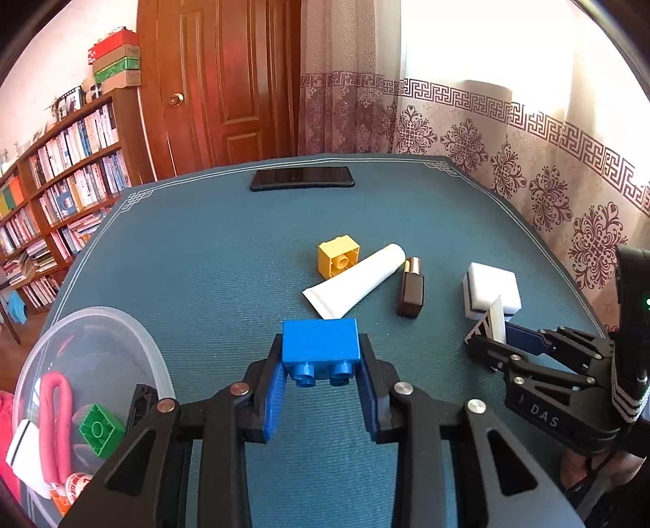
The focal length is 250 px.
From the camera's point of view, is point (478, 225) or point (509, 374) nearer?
point (509, 374)

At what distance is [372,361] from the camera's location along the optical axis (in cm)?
9.2

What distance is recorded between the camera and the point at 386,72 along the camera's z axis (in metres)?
0.52

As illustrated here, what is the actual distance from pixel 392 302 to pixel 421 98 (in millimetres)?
507

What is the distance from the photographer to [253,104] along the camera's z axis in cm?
95.4

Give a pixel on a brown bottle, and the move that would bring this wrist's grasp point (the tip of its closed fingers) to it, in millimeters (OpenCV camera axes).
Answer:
[411, 291], offset (76, -24, 66)

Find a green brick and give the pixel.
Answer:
[99, 430]

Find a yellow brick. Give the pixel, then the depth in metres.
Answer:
(338, 258), 0.218 metres

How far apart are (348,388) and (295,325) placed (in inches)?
3.23

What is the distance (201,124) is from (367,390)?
4.253ft

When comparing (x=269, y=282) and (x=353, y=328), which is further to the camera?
(x=269, y=282)

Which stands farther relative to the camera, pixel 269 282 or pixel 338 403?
pixel 269 282

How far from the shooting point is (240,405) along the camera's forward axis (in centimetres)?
6.9

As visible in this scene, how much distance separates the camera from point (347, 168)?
41.2 centimetres

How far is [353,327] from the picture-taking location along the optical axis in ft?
0.34

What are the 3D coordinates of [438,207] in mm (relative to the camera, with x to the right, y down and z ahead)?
(178, -106, 336)

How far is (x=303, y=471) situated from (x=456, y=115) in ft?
2.23

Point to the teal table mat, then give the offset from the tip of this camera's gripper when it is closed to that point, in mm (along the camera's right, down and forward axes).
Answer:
(202, 264), offset (-127, -49, 118)

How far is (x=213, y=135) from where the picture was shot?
3.252 feet

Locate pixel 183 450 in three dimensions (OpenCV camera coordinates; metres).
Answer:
(-0.042, 0.054, 0.055)

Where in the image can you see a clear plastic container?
(121, 320)

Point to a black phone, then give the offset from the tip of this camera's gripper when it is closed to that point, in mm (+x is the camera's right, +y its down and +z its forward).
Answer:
(302, 178), offset (-28, -192, 245)

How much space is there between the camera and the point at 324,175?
38.4 centimetres
